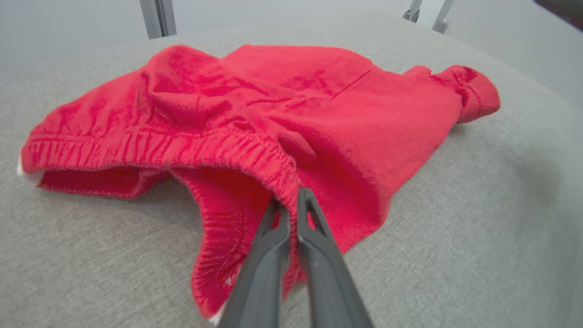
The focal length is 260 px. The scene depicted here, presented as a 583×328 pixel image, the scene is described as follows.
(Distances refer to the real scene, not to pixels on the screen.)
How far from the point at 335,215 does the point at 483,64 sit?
0.436 metres

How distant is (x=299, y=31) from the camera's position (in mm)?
391

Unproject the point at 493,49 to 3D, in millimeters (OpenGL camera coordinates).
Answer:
(715, 407, -906)

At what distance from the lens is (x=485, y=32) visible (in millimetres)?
911

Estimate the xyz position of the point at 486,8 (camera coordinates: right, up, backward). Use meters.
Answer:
(0.674, 0.539, -0.886)

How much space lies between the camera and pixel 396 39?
16.93 inches

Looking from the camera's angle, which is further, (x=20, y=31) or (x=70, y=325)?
(x=20, y=31)

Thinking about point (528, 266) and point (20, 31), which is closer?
point (528, 266)

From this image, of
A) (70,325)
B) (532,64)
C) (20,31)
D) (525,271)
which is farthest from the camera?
(532,64)

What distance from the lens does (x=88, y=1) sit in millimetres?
474

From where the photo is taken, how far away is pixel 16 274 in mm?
116

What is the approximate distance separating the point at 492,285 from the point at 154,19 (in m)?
0.698

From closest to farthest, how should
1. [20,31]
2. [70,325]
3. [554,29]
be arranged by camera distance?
1. [70,325]
2. [20,31]
3. [554,29]

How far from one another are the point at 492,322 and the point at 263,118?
6.91 inches

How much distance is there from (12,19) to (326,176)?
0.599 m

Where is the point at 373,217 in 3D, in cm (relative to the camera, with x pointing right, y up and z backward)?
(5.1, -3.3, -16.0)

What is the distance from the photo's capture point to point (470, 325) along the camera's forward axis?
0.139 meters

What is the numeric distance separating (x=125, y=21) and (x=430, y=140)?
0.612 metres

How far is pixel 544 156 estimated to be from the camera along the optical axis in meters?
0.262

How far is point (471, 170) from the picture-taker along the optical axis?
0.222 metres

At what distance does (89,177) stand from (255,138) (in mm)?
109

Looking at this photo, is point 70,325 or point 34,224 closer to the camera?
point 70,325

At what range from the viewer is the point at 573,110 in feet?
1.179
